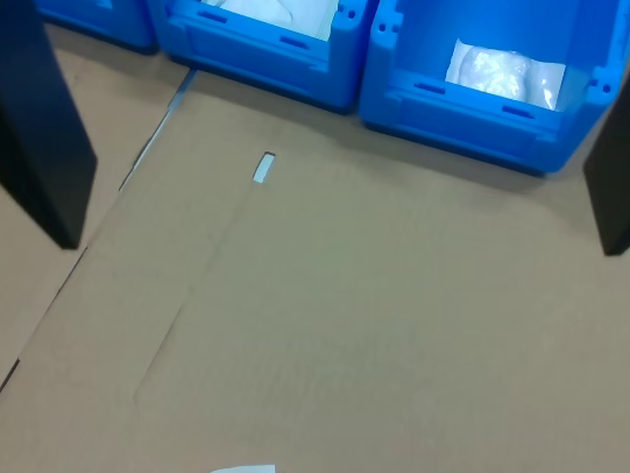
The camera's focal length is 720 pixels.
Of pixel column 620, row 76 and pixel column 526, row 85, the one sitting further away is pixel column 526, row 85.
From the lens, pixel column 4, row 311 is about 439 millimeters away.
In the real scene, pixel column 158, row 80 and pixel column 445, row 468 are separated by 342 millimeters, point to point.
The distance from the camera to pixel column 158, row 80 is 545 millimeters.
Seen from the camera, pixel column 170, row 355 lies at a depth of 433 millimeters.
